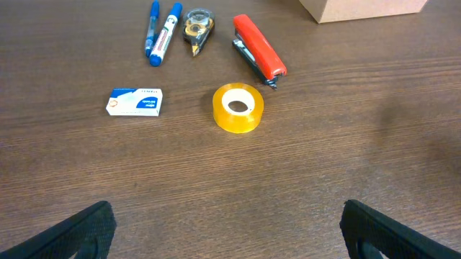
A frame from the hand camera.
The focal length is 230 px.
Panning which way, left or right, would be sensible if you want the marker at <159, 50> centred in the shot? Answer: Left.
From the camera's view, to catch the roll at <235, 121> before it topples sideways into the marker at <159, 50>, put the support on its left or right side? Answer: Left.
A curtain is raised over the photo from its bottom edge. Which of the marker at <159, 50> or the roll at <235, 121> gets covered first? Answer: The roll.
